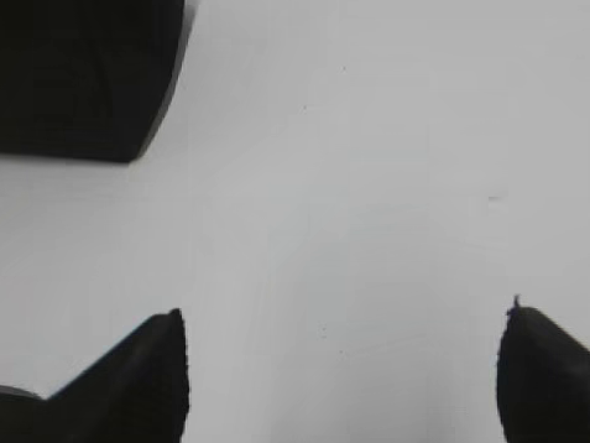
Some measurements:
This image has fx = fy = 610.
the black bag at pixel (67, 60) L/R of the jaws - left
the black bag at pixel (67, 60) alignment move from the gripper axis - 0.145 m left; 0.022 m up
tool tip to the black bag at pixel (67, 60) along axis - 0.240 m
